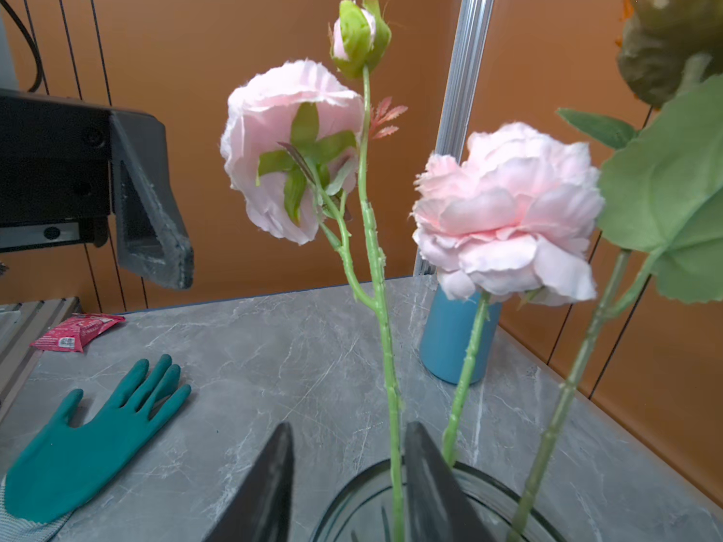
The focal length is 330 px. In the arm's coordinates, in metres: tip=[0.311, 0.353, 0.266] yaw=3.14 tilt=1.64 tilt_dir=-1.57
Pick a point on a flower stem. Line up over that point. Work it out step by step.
Flower stem: pixel (454, 420)
Where the gripper would land: below the picture
Gap right in the picture ~ 0.042 m
Gap up in the picture ~ 0.020 m
Picture right, in the arm's axes = (cos(yaw), sin(yaw)) = (cos(3.14), sin(3.14)) = (-1.000, 0.002)
Picture up, in the arm's axes = (-sin(yaw), cos(yaw)) = (-0.002, -1.000)
Move = gap right * picture right + gap up * picture up = 0.042 * (-1.000, 0.002) + 0.020 * (-0.002, -1.000) = (-0.042, -0.020) m
New position = tip + move = (0.311, 0.353) + (-0.042, -0.020) = (0.269, 0.333) m
Length of the move = sqrt((-0.042)**2 + (-0.020)**2) = 0.047 m
Lined up to begin with (within 0.02 m)? 0.047 >= 0.02, so no
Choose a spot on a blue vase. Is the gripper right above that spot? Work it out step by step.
Blue vase: pixel (448, 329)
Where the gripper would land: below the picture
Gap right in the picture ~ 0.162 m
Gap up in the picture ~ 0.303 m
Picture right, in the arm's axes = (cos(yaw), sin(yaw)) = (cos(3.14), sin(3.14)) = (-1.000, 0.002)
Picture up, in the arm's axes = (-sin(yaw), cos(yaw)) = (-0.002, -1.000)
Move = gap right * picture right + gap up * picture up = 0.162 * (-1.000, 0.002) + 0.303 * (-0.002, -1.000) = (-0.163, -0.303) m
New position = tip + move = (0.311, 0.353) + (-0.163, -0.303) = (0.148, 0.050) m
Length of the move = sqrt((-0.163)**2 + (-0.303)**2) = 0.344 m
Lined up (within 0.02 m)? 0.344 >= 0.02, so no
